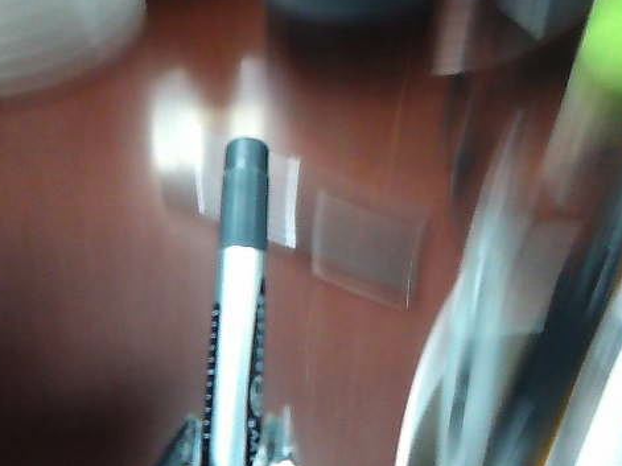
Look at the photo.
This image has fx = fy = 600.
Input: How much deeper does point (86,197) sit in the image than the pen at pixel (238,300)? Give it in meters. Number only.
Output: 0.181
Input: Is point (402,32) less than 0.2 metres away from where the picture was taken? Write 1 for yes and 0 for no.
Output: 0
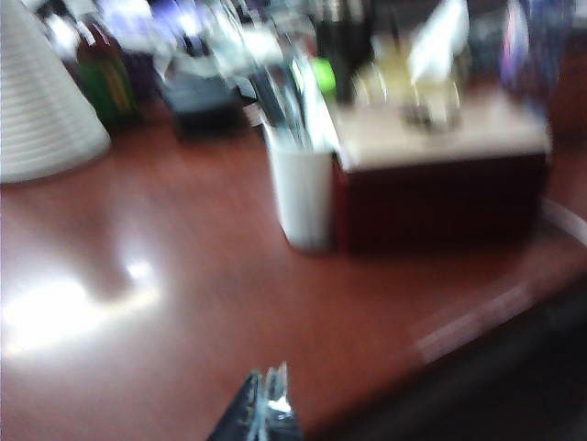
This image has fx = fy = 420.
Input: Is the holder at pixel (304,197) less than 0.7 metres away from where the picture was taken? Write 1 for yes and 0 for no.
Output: 1
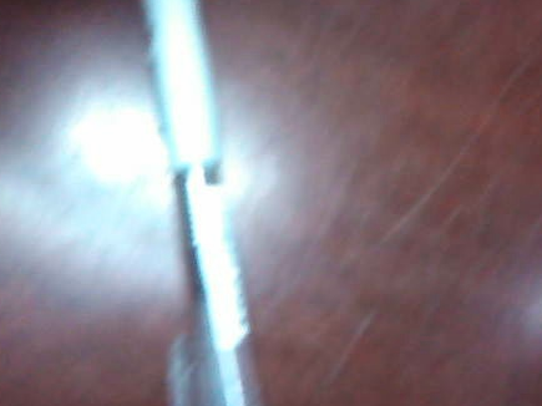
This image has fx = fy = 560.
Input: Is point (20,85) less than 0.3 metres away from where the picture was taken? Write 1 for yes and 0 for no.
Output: 1
